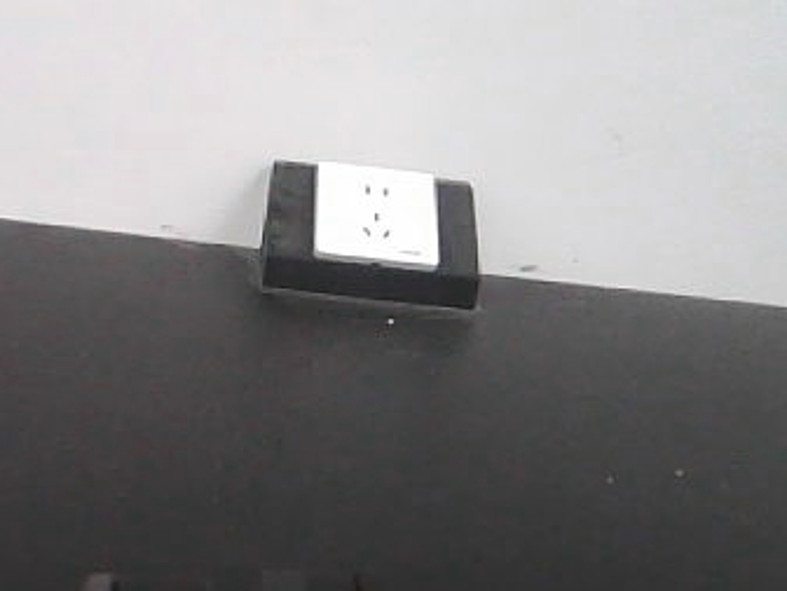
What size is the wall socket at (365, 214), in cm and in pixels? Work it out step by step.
Actual span ≈ 8.4 cm
Edges: (315, 209), (436, 222)
Span in the image = √((436 - 315)² + (222 - 209)²) = 122 px
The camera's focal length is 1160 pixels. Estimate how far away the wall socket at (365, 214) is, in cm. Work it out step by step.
Distance = focal length · actual span / span in the image = 1160 · 8.4 / 122 = 79.9 cm
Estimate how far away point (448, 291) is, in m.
0.78
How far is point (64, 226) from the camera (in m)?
0.84
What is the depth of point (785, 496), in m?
0.58
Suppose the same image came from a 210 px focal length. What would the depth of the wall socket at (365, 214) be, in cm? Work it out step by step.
Distance = focal length · actual span / span in the image = 210 · 8.4 / 122 = 14.5 cm
